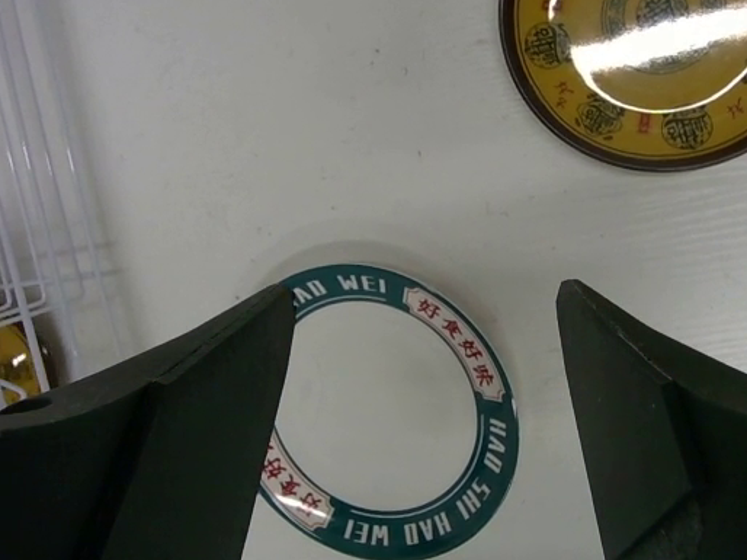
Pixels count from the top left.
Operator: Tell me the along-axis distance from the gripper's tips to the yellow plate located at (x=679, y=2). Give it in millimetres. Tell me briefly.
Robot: 162 millimetres in the pointing direction.
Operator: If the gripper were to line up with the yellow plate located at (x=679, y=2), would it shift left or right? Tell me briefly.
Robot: Right, no doubt.
